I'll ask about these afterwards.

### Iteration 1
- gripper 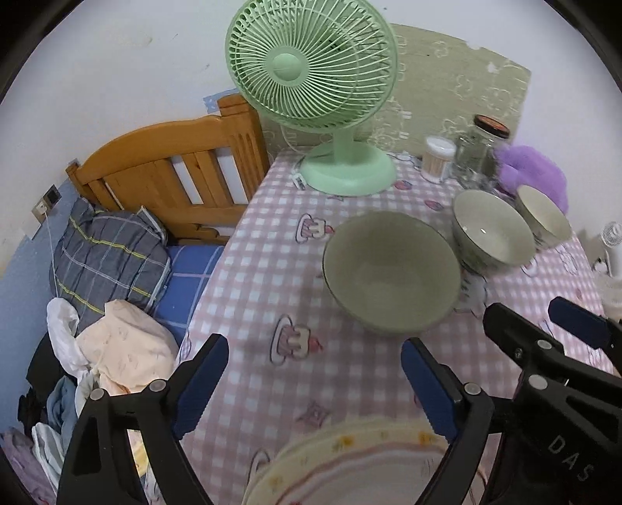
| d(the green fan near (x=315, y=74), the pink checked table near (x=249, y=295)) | 26 cm. |
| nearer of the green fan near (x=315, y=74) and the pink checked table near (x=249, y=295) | The green fan. |
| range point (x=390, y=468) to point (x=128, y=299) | 76 cm. |
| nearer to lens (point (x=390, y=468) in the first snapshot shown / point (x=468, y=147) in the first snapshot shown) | Point (x=390, y=468) in the first snapshot shown. |

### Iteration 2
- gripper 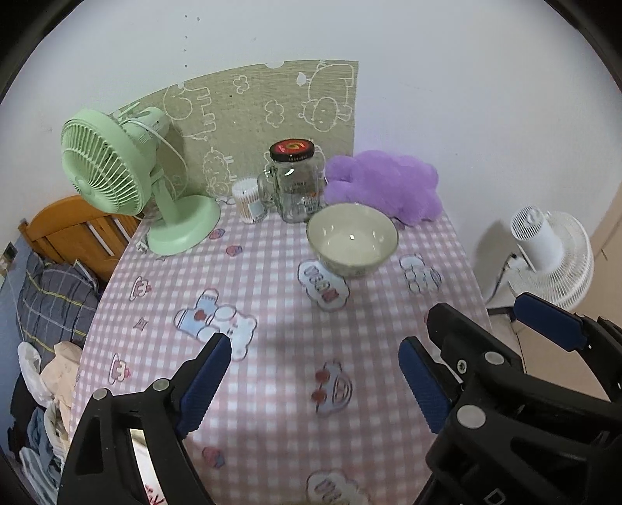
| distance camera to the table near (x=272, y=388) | 26 cm. |

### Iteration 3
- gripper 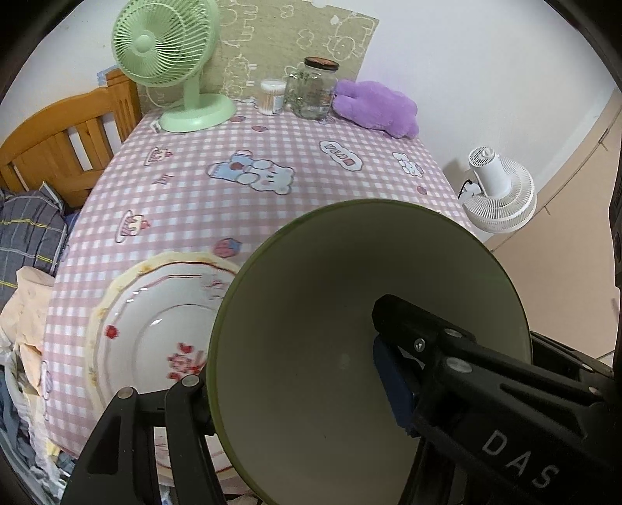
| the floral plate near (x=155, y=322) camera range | 18 cm. |
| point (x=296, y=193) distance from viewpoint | 33 cm. |
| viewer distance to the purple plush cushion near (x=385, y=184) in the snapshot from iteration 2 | 38 cm. |
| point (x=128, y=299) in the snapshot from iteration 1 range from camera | 56 cm. |
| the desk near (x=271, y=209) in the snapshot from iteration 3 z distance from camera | 31 cm. |
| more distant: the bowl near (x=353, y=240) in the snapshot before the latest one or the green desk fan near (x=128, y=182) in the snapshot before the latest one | The bowl. |
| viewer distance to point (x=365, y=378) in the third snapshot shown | 11 cm. |
